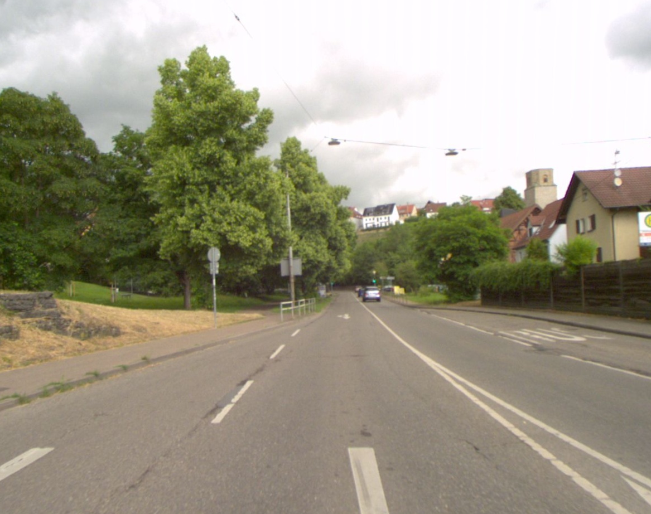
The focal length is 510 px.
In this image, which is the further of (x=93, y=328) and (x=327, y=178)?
(x=327, y=178)

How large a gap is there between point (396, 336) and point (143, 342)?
862 cm

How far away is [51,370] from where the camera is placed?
1028cm

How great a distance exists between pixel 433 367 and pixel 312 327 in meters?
11.7

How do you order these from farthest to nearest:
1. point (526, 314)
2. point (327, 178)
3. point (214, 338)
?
point (327, 178), point (526, 314), point (214, 338)

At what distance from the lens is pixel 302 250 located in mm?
40904

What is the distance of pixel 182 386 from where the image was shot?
8987 millimetres

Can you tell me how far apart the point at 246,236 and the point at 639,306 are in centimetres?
1695

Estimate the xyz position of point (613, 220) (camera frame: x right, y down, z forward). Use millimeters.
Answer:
(20359, -2493, 37511)

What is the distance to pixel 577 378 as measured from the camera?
957cm

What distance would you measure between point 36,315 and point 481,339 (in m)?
13.1

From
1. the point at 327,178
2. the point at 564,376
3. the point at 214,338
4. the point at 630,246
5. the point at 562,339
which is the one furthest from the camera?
the point at 327,178

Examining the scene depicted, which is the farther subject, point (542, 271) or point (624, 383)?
point (542, 271)

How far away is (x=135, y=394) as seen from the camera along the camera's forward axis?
27.1ft

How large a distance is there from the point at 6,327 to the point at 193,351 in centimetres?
446

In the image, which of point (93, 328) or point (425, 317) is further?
point (425, 317)

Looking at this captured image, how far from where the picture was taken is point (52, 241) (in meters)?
38.5

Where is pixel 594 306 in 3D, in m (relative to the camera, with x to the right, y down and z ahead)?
(10.67, 2.02, 20.73)

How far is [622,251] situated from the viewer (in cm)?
3728

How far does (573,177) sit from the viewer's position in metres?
41.9

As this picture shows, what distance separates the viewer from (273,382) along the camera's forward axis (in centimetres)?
924

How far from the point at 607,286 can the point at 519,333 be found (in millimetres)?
4597

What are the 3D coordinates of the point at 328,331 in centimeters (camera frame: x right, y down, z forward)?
(8, 310, 2053)
